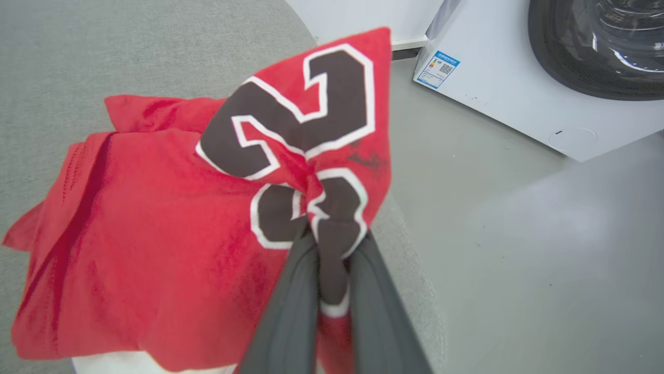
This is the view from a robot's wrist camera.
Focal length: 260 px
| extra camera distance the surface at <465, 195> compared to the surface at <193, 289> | 519 millimetres |
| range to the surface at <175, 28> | 235 millimetres |
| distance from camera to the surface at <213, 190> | 139 millimetres |
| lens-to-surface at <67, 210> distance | 134 millimetres |
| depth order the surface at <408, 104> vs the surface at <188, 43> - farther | the surface at <408, 104> |
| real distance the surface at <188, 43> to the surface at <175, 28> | 24 millimetres |
